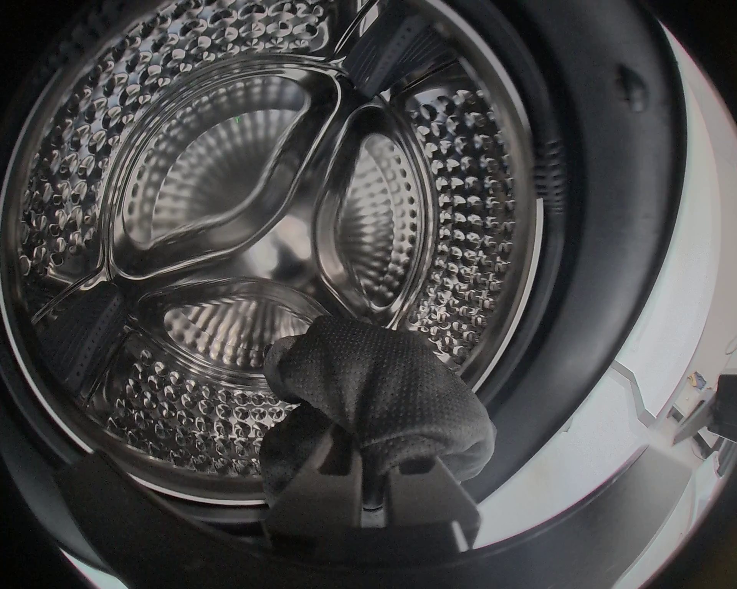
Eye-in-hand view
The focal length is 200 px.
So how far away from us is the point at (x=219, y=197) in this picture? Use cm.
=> Around 18.4 centimetres
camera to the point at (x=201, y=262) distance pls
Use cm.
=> Around 20.4 centimetres
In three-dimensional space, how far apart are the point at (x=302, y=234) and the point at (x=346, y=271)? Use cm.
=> Around 8.8 centimetres
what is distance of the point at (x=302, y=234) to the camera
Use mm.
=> Around 236 millimetres
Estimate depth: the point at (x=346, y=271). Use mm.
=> Around 296 millimetres
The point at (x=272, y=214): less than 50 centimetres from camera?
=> Yes
